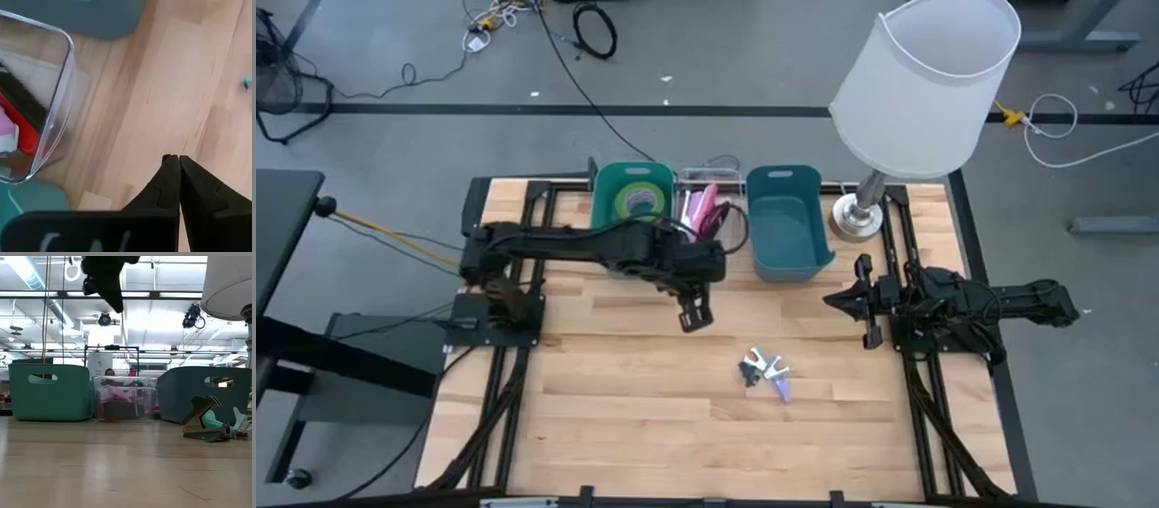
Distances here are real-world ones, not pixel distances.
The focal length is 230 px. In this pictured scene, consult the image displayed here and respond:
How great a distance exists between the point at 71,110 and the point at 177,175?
269mm

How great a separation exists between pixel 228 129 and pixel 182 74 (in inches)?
3.85

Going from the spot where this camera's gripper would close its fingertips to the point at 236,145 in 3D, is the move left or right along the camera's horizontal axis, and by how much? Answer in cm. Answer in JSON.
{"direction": "right", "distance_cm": 12.1}

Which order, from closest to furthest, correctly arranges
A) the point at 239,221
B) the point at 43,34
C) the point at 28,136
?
the point at 239,221 → the point at 28,136 → the point at 43,34

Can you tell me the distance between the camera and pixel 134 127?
31.1cm

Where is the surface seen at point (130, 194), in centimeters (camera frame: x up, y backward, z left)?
(-9.1, -30.5, -0.7)

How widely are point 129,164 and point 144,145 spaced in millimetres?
34

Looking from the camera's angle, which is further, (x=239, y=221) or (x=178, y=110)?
(x=178, y=110)

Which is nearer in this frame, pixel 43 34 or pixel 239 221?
pixel 239 221

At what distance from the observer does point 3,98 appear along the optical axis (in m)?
0.288

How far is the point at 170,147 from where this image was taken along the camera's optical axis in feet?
0.985

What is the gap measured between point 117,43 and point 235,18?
0.170m

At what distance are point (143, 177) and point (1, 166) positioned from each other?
162 mm

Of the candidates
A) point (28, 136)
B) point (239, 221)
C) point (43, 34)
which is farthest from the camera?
point (43, 34)

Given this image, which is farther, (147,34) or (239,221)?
(147,34)

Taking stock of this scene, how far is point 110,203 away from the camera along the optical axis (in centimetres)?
30.9

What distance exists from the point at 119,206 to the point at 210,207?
0.867ft

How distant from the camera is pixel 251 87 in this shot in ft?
0.940

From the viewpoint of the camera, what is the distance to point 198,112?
0.976 feet

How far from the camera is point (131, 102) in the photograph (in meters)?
0.315

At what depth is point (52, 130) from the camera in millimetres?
237

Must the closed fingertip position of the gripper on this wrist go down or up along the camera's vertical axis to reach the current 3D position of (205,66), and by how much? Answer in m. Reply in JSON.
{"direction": "up", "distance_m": 0.103}

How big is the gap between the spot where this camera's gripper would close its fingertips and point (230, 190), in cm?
4.2

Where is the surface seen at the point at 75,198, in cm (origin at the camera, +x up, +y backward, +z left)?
(-9.8, -31.7, 6.6)

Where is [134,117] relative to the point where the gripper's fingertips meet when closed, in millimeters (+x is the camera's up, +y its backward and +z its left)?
(31, -206, 13)

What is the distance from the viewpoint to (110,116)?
0.319 meters

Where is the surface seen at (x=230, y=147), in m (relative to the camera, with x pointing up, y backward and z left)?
(-0.029, -0.285, -0.138)
